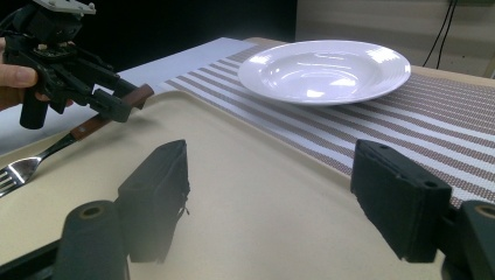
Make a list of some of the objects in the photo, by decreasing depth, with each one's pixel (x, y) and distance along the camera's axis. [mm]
- white plate: [332, 71], 371 mm
- striped placemat: [445, 126], 253 mm
- beige tray: [260, 208], 193 mm

